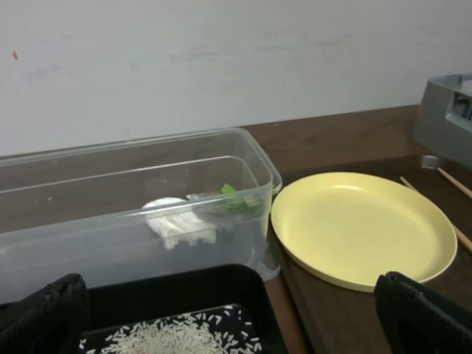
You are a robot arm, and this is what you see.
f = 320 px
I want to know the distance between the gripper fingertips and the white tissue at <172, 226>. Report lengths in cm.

About 16.7 cm.

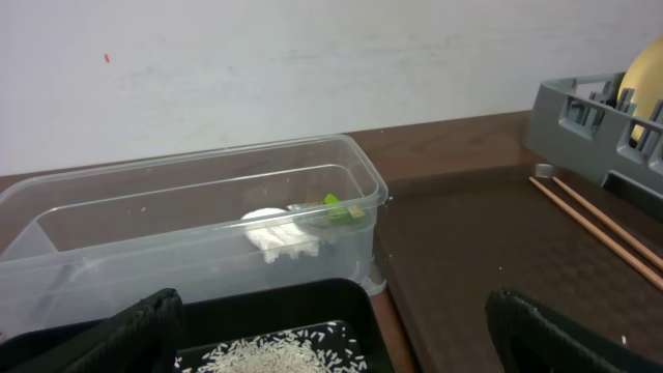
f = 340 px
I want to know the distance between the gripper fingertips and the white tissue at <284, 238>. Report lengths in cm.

About 16.8 cm.

